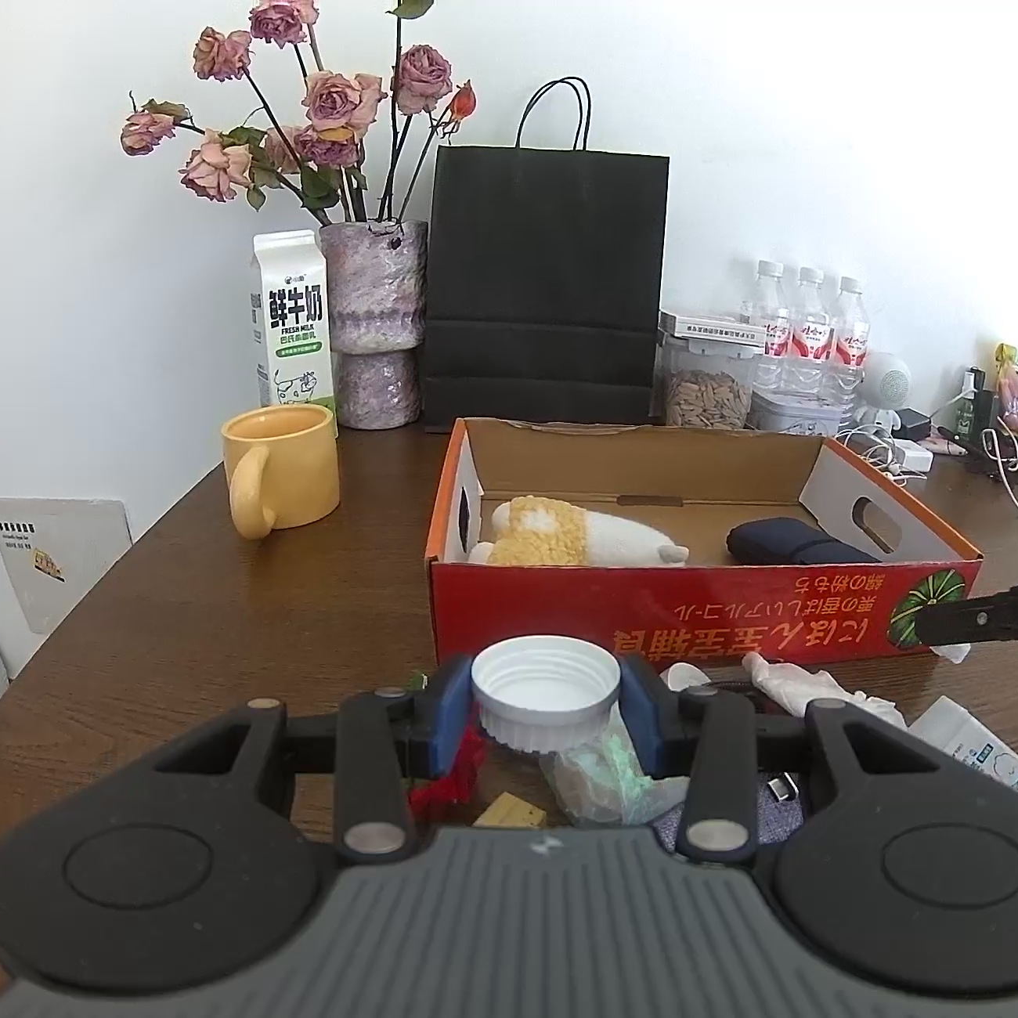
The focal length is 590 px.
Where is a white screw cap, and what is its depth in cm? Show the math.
Location: (543, 673)
Opposite edges: (474, 694), (619, 694)
Size in the image = 619 - 474 = 145 px
Physical size ~ 3.2 cm
Depth = focal length * physical size / size in the image = 590 * 3.2 / 145 = 13.0 cm
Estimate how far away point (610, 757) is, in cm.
19.4
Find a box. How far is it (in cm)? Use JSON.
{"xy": [708, 618], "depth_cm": 28.3}
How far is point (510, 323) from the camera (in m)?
0.61
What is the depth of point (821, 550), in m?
0.35
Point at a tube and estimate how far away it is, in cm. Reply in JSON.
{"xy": [981, 752], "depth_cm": 18.8}
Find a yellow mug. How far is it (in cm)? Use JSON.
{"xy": [282, 478], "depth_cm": 40.9}
